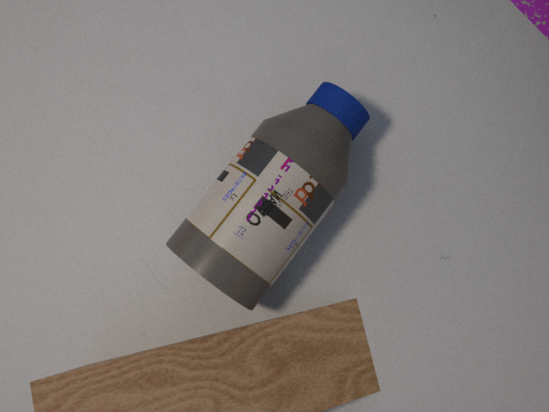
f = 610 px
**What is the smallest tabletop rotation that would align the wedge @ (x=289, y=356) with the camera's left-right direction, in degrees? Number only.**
13

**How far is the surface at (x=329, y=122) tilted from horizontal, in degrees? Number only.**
32

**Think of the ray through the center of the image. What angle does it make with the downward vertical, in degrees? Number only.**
9

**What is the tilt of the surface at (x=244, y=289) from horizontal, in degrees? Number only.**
47

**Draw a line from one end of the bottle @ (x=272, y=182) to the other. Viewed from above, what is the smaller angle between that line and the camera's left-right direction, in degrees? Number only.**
52

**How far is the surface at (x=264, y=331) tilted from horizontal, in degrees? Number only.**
25

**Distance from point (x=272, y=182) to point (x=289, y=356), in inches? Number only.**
3

